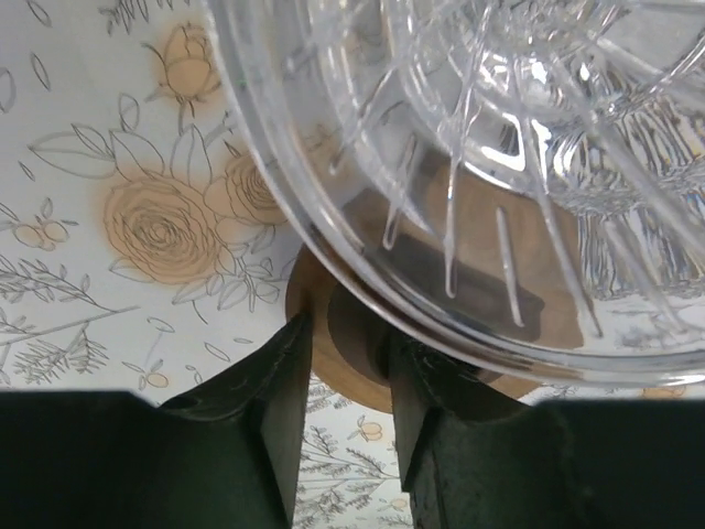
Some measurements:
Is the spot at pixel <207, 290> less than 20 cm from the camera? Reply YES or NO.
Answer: YES
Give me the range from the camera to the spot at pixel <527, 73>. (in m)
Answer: 0.114 m
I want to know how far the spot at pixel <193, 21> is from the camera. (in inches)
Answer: 4.4 in
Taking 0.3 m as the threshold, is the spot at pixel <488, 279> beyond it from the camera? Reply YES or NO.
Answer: NO
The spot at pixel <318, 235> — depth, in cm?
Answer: 13.6 cm
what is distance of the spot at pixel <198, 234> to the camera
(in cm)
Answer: 14.7 cm
